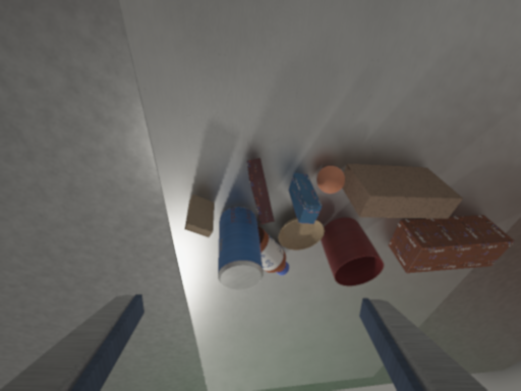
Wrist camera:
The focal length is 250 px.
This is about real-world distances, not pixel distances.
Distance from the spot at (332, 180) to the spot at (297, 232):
0.150 meters
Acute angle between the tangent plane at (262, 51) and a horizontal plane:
0 deg
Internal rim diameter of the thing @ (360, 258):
0.084 meters
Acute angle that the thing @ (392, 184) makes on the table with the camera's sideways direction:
7 deg
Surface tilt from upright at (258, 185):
89 deg
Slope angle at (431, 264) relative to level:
0 deg
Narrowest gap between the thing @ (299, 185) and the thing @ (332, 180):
0.010 meters
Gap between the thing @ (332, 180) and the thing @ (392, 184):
0.008 meters
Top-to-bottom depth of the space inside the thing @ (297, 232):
0.016 meters
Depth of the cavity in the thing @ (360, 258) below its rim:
0.090 meters
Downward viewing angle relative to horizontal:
51 deg
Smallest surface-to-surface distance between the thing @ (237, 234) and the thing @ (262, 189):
0.018 meters
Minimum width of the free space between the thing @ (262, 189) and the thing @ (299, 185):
0.033 meters
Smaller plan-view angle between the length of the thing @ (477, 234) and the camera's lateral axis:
1 deg
